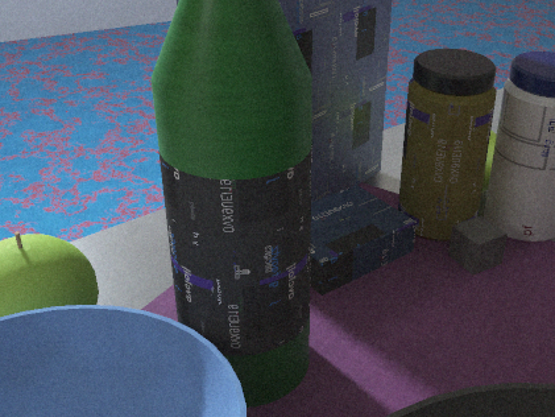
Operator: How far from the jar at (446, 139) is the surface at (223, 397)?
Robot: approximately 24.9 cm
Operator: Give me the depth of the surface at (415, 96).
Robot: approximately 51.4 cm
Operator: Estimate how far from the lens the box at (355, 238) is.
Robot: approximately 52.0 cm
